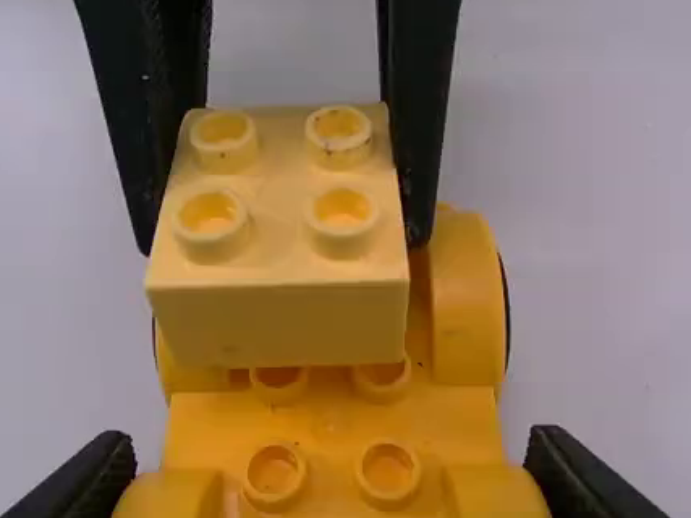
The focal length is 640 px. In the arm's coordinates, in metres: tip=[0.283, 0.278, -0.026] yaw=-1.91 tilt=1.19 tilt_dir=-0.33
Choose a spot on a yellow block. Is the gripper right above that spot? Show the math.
Yellow block: pixel (277, 267)
Going straight down, the gripper lands at: (339, 466)
Gap right in the picture ~ -0.007 m
Gap up in the picture ~ 0.011 m
Picture right, in the arm's axes = (cos(yaw), sin(yaw)) = (cos(-1.91), sin(-1.91)) = (-0.333, -0.943)
Picture up, in the arm's axes = (-sin(yaw), cos(yaw)) = (0.943, -0.333)
Move = gap right * picture right + gap up * picture up = -0.007 * (-0.333, -0.943) + 0.011 * (0.943, -0.333) = (0.013, 0.003) m
New position = tip + move = (0.283, 0.278) + (0.013, 0.003) = (0.296, 0.281) m
Distance to move = sqrt(0.013**2 + 0.003**2) = 0.013 m
Lined up (within 0.02 m)? 0.013 < 0.02, so yes
